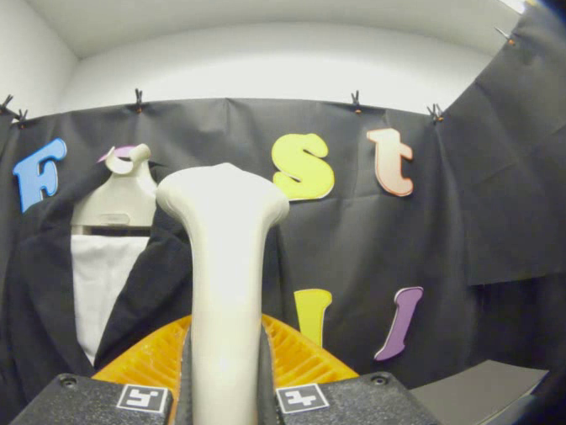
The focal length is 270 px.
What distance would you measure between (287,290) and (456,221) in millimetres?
798

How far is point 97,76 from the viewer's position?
4.565 feet

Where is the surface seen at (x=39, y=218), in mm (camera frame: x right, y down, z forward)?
(-314, 11, 247)

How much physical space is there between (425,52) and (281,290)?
7.047ft

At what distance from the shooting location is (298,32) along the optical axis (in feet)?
4.85

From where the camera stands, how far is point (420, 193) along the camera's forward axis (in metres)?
0.85

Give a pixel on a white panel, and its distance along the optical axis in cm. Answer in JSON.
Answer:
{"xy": [97, 287], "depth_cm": 23.9}

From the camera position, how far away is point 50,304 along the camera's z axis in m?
0.21

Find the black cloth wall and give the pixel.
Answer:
(525,195)

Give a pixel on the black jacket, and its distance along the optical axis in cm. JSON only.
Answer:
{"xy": [40, 296], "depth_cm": 20.7}

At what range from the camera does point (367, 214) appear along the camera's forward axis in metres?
0.81

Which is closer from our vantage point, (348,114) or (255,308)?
(255,308)

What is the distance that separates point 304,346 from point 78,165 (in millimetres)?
966

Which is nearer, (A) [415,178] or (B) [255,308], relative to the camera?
(B) [255,308]

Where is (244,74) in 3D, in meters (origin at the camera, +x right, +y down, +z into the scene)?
(-0.182, -0.895, 1.339)

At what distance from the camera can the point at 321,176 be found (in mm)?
828

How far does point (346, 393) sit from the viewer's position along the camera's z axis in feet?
0.23

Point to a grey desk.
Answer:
[478, 393]

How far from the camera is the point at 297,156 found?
2.767 feet

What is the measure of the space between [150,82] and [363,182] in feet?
4.65

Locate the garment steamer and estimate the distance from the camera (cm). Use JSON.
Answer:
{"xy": [222, 305], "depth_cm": 12.2}

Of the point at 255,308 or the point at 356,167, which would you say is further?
the point at 356,167

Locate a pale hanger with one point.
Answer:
[119, 199]
